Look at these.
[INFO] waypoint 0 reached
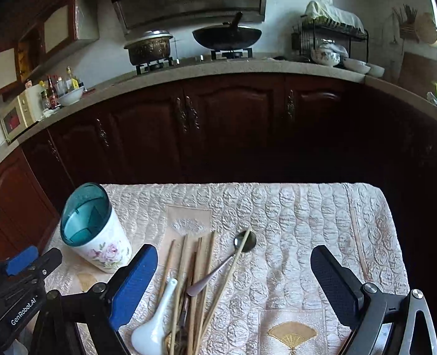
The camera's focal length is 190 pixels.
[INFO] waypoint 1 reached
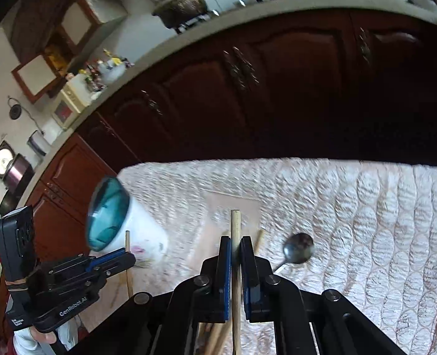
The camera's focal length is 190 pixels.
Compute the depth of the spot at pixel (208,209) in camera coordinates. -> around 0.314 m
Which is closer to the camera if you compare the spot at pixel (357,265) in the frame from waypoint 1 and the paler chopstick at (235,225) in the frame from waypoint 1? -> the paler chopstick at (235,225) in the frame from waypoint 1
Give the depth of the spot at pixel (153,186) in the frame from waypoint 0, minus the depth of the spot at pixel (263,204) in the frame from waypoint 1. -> 0.165 m
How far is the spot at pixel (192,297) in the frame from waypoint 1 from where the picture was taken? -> around 0.066 m
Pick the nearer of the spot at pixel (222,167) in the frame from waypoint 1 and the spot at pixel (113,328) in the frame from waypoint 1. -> the spot at pixel (113,328) in the frame from waypoint 1
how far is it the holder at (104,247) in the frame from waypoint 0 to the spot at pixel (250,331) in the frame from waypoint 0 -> around 0.264 m
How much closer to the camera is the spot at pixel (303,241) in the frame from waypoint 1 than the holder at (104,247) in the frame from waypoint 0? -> 0.050 m
